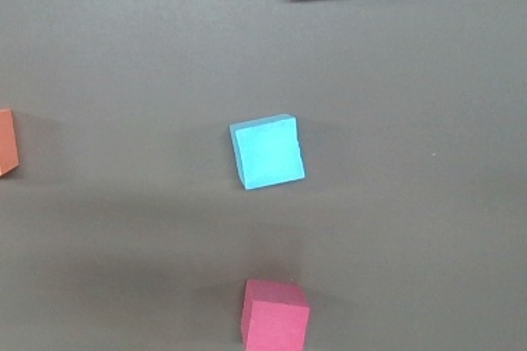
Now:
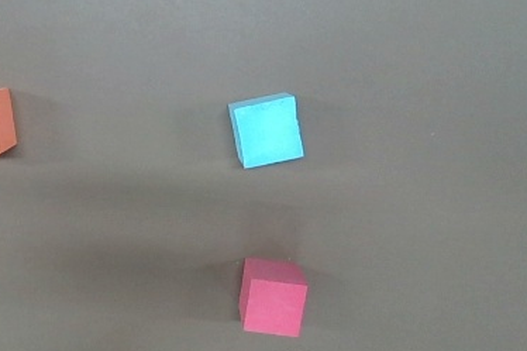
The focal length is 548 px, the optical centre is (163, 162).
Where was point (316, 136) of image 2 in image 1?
[317, 157]
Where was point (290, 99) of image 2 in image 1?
[291, 120]
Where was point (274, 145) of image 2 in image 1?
[275, 167]
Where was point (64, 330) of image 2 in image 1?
out of view
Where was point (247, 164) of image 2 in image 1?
[248, 185]
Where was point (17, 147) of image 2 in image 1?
[19, 168]
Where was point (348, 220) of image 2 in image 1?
[350, 241]
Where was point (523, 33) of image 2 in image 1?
[522, 54]
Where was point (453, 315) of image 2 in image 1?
[456, 336]
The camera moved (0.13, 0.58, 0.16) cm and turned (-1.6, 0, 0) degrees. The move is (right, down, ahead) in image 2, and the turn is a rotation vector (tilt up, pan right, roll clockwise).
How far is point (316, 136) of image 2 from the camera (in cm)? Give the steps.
Match in image 1: (317, 157)
Lens distortion: small
Without the rotation = (317, 157) rotated by (1.6, 0, 0) degrees = (317, 142)
Parallax in y = 142 - 136 = 6 px, too small to triangulate
Depth ≈ 58.4 cm
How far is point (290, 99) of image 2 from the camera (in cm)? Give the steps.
Match in image 1: (291, 120)
Lens distortion: small
Without the rotation = (291, 120) rotated by (1.6, 0, 0) degrees = (291, 105)
Parallax in y = 105 - 99 = 6 px, too small to triangulate
Depth ≈ 51.6 cm
